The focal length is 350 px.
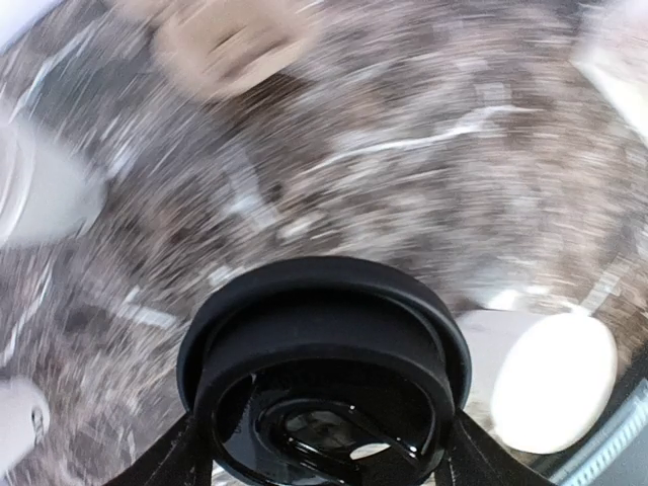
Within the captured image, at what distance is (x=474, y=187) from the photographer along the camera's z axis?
27.2 centimetres

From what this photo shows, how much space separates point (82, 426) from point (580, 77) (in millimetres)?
643

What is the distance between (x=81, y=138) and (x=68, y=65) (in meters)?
0.091

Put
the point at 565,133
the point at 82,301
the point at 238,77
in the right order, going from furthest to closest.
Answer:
the point at 565,133
the point at 82,301
the point at 238,77

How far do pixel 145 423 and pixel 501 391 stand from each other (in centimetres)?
28.4

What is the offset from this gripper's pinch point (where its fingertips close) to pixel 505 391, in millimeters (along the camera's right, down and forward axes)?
(102, 27, 67)

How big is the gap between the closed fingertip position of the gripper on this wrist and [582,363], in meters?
0.175

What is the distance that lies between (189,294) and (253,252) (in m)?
0.062

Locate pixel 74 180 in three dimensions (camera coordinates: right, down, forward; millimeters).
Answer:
(-180, -47, 214)

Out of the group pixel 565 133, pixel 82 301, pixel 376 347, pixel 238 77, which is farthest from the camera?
pixel 565 133

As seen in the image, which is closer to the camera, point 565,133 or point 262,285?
point 262,285

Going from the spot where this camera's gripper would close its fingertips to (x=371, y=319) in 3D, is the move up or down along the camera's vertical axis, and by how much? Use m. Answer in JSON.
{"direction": "up", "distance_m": 0.037}

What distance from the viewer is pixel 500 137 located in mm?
275

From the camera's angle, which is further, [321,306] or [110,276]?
[110,276]

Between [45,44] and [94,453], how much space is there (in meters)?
0.433

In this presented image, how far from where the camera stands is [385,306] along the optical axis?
8.3cm

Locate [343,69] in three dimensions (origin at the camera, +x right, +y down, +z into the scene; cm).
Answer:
(2.4, -14.8, 26.9)

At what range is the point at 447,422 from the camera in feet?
0.262

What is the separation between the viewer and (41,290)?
10.00 inches

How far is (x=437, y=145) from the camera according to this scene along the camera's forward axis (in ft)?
0.891

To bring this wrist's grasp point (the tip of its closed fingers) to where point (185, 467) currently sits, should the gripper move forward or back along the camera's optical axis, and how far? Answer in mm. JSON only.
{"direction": "back", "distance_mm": 22}

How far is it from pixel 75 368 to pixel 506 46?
52.4 cm

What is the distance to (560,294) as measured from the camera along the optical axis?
0.276 m

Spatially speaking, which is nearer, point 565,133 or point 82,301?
point 82,301

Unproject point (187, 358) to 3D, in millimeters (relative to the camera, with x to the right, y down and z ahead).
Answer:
(-36, 32, 89)

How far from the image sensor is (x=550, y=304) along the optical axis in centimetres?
27.5

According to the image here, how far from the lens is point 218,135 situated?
0.264 m
